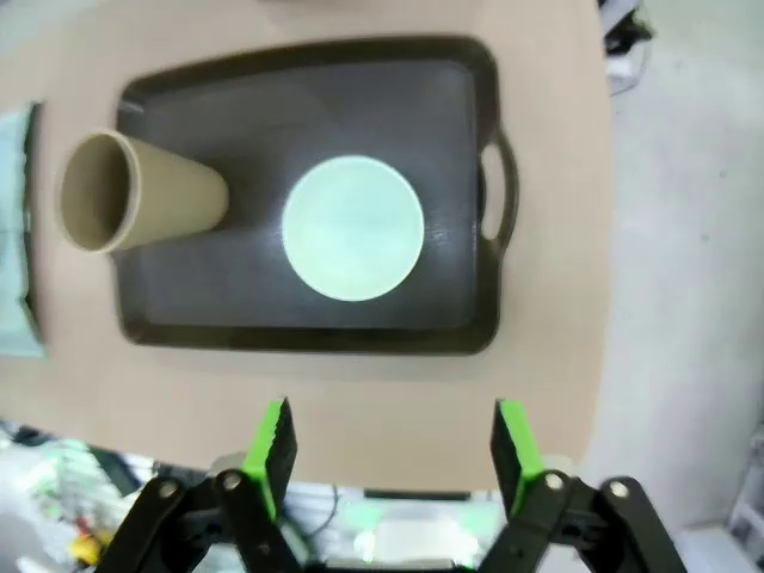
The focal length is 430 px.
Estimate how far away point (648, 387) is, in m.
1.28
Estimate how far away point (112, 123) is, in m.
0.40
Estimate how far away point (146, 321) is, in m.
0.42
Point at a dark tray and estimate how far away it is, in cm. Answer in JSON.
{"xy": [407, 102], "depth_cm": 37.0}
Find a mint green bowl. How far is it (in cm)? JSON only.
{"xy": [353, 220], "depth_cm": 34.9}
